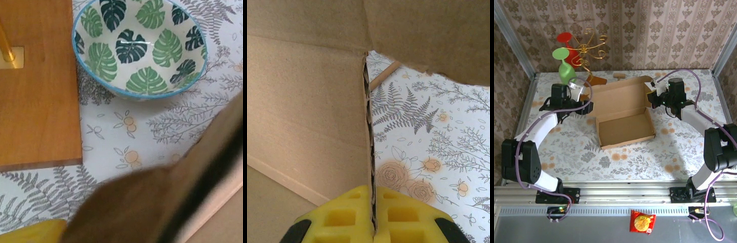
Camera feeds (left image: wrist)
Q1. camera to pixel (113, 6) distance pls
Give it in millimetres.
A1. 280 millimetres

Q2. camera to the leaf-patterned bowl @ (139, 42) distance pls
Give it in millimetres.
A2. 308 millimetres

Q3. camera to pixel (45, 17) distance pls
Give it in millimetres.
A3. 303 millimetres

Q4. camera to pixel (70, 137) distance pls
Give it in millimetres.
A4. 249 millimetres

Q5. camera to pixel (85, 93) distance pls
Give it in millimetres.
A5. 290 millimetres

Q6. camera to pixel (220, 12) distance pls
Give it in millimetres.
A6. 361 millimetres

